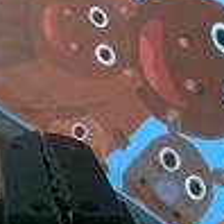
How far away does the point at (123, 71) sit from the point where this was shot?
~11.7 centimeters
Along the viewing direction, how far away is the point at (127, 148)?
~11.5 centimeters
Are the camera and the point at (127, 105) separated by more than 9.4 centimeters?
yes
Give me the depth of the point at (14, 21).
~9.9 centimeters
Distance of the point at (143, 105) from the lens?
~12.6 centimeters
